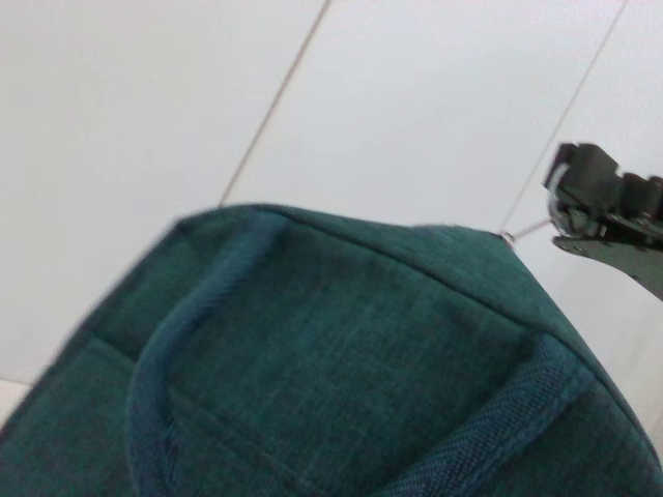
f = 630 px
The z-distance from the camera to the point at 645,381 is 132.4 cm.
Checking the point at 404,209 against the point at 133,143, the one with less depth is the point at 133,143.
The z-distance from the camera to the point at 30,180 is 38.7 cm.
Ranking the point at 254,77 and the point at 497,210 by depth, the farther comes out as the point at 497,210.
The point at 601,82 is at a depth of 76.0 cm.
